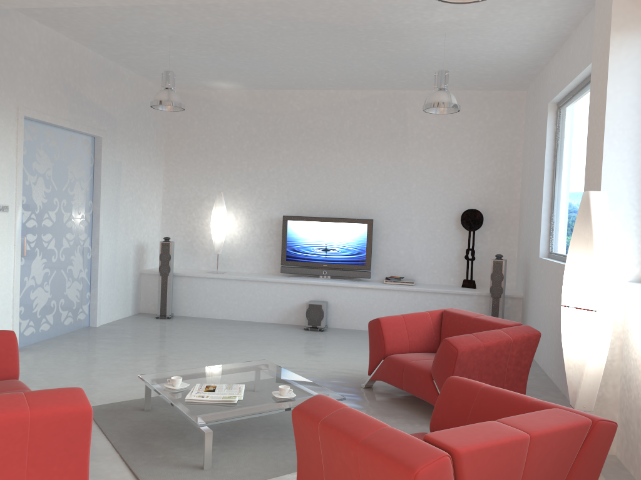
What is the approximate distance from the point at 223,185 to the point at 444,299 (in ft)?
12.5

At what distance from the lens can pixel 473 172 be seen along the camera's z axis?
8.08 m

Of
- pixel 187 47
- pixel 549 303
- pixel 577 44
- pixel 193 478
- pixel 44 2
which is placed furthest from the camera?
pixel 187 47

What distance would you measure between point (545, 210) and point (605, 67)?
290 centimetres

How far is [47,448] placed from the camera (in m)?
2.47

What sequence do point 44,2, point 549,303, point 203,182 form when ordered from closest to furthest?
point 44,2 → point 549,303 → point 203,182

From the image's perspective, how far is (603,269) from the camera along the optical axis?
3.37 m

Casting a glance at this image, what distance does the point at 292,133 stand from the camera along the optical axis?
854 cm

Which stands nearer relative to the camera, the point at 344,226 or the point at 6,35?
the point at 6,35

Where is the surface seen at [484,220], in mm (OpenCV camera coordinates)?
(2381, -287, 8073)

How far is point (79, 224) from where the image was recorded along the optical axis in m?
6.96

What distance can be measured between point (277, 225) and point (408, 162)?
2.21 meters

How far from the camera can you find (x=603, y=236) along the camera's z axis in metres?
3.39

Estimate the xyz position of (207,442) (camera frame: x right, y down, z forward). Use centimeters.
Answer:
(-67, 121, 330)

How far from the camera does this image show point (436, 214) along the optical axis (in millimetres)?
8189

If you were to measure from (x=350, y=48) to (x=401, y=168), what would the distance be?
2388 mm

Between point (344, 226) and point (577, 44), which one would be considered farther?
point (344, 226)

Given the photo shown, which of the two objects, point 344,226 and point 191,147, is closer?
point 344,226

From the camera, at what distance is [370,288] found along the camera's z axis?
25.4ft

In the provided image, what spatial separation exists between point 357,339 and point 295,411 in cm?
462

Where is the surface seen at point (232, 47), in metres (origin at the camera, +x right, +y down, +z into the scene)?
(-1.03, -2.26, 6.49)

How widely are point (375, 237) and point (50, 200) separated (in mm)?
4419

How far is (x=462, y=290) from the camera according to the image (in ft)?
24.9
